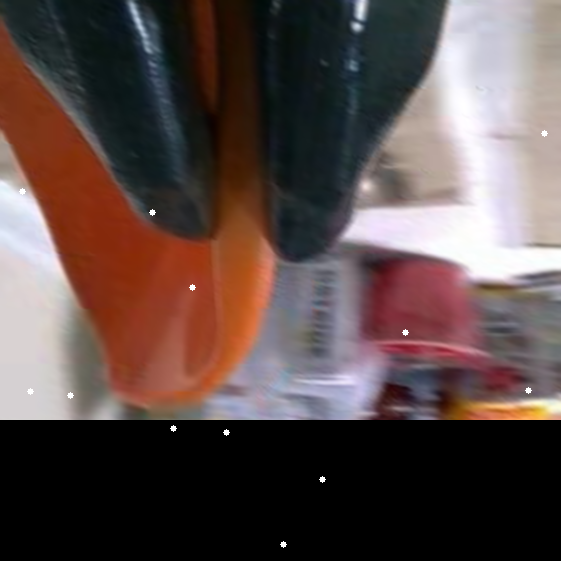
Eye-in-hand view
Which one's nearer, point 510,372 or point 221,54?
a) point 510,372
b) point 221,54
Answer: b
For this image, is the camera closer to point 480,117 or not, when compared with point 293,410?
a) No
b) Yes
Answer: b
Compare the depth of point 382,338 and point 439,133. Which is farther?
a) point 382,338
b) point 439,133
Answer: a
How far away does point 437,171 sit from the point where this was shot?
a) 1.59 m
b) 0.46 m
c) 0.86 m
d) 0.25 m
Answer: b
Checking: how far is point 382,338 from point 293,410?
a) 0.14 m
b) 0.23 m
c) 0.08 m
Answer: a
